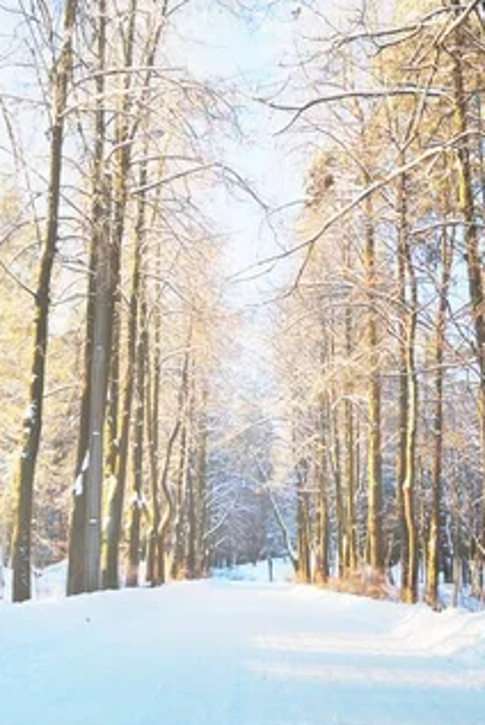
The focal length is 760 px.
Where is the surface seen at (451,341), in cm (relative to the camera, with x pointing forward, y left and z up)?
(1489, -411, 42)

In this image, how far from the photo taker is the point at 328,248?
2005 cm

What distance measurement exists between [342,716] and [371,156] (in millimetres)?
11989

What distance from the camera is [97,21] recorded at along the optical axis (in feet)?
51.3

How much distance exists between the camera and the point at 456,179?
13887 millimetres

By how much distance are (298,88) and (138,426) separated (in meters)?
15.5

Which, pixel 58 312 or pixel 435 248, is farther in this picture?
pixel 58 312

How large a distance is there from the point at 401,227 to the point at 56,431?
2364 centimetres

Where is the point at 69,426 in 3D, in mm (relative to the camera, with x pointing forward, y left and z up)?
(34865, 7672, -2744)

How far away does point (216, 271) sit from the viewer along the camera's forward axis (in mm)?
19671

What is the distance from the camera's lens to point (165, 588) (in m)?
23.0

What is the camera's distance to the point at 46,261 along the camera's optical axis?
13.3 meters

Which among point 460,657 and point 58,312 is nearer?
point 460,657

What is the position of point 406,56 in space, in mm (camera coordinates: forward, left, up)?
(12608, -2830, 5304)

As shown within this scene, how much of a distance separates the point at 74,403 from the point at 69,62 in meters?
19.8

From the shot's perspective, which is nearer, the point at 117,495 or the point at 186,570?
the point at 117,495

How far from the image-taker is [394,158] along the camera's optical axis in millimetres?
14319

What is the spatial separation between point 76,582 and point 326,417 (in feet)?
53.7

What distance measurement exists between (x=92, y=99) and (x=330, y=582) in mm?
19676

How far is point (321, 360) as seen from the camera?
89.4 feet

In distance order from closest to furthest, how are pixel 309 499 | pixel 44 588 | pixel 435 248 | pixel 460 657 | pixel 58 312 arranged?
pixel 460 657 < pixel 435 248 < pixel 58 312 < pixel 44 588 < pixel 309 499

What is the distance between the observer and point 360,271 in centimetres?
1696

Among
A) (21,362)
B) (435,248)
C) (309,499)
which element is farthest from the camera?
(309,499)
